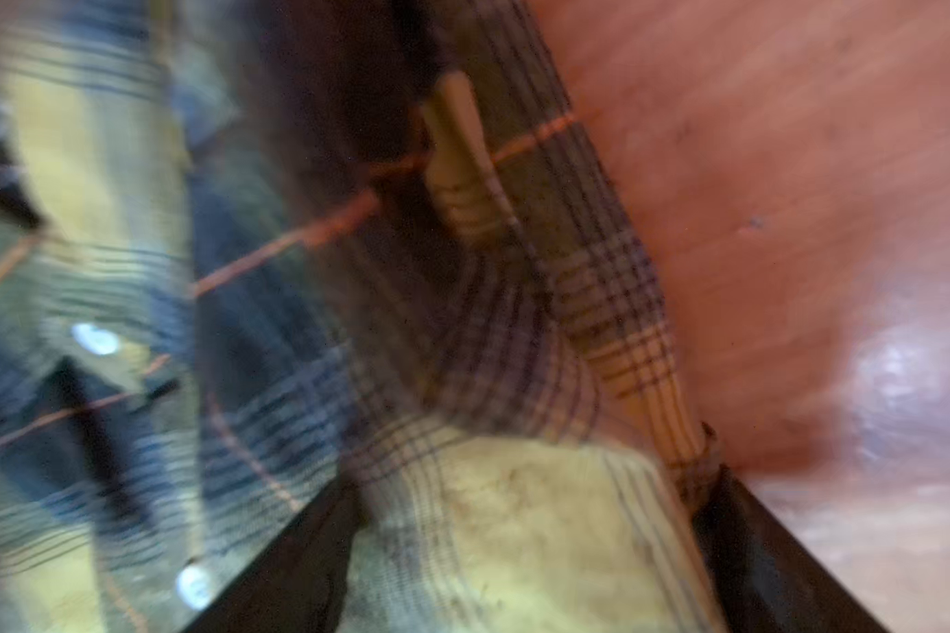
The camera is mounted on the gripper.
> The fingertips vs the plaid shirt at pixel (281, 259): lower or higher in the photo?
In the photo, the fingertips appear lower than the plaid shirt at pixel (281, 259).
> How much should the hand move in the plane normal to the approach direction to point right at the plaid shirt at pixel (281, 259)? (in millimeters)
It's 48mm left and 47mm up in the gripper's frame.
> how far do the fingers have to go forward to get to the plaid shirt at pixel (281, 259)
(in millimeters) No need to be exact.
Looks like 14mm.
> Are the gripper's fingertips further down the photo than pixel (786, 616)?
No.
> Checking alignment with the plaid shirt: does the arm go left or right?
I'm going with left.
